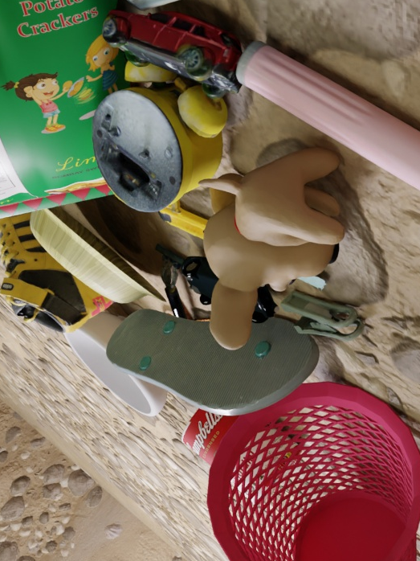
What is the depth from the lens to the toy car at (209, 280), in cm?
64.2
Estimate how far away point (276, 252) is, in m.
0.417
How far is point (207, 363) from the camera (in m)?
0.676
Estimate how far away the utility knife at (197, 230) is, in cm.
60.5
